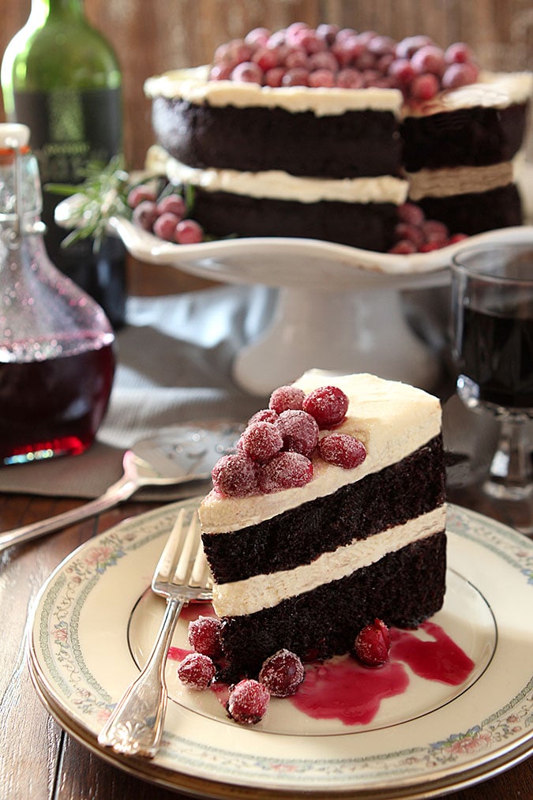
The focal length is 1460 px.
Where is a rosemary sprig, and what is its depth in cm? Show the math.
Pixel: (97, 199)
Opposite edges: (67, 246), (121, 156)
Size in the image = sqrt((121 - 67)**2 + (246 - 156)**2) = 105 px
Real size ~ 5.8 cm
Depth = focal length * real size / size in the image = 1460 * 5.8 / 105 = 80.6 cm
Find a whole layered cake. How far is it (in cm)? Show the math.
Pixel: (340, 135)
Opposite edges: (155, 129), (523, 141)
Size in the image = sqrt((523 - 155)**2 + (141 - 129)**2) = 368 px
Real size ~ 19.2 cm
Depth = focal length * real size / size in the image = 1460 * 19.2 / 368 = 76.2 cm
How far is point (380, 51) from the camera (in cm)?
77.9
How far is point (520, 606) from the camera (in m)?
0.588
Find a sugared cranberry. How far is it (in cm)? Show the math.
Pixel: (285, 472)
Opposite edges: (259, 482), (311, 463)
Size in the image = sqrt((311 - 259)**2 + (482 - 463)**2) = 55 px
Real size ~ 2.1 cm
Depth = focal length * real size / size in the image = 1460 * 2.1 / 55 = 55.7 cm
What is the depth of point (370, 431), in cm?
57.2
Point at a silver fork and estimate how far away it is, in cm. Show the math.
Pixel: (152, 681)
Opposite edges: (127, 753), (197, 516)
Size in the image = sqrt((197 - 127)**2 + (753 - 516)**2) = 247 px
Real size ~ 9.1 cm
Depth = focal length * real size / size in the image = 1460 * 9.1 / 247 = 53.8 cm
